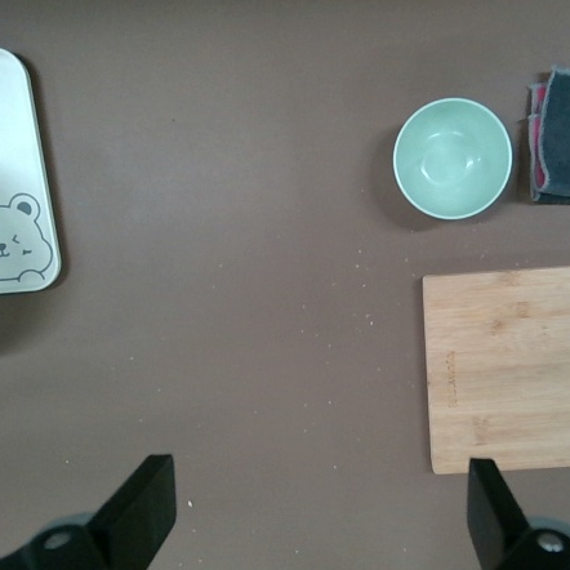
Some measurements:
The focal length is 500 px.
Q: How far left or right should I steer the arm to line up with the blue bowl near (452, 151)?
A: right: 0.114 m
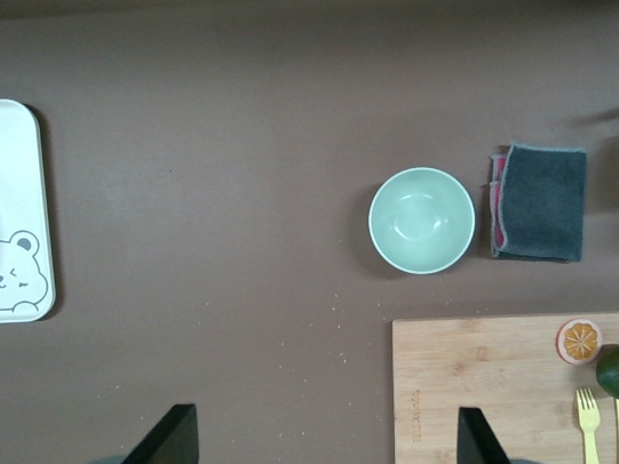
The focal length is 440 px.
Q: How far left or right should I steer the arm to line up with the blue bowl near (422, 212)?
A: right: 0.089 m
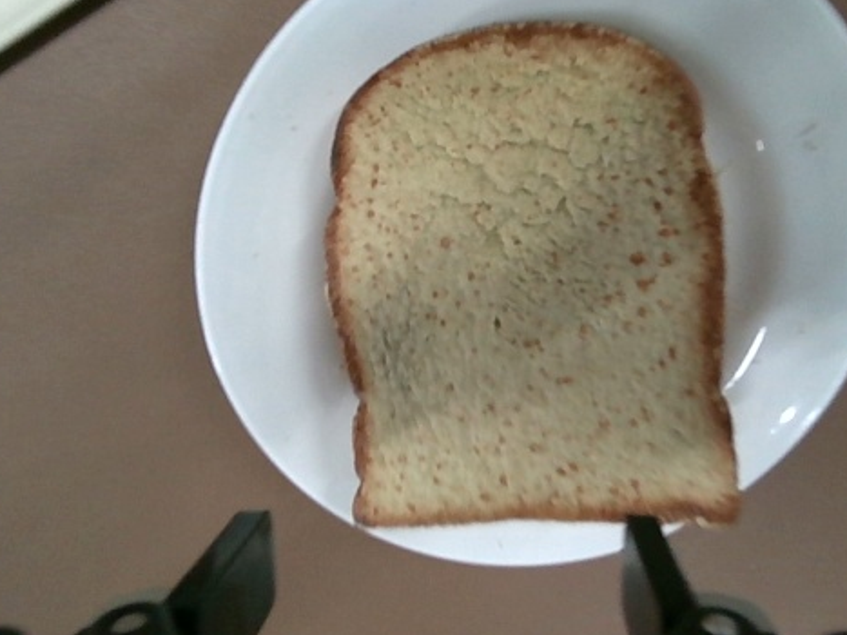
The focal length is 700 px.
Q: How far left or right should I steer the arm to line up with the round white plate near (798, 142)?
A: right: 0.107 m
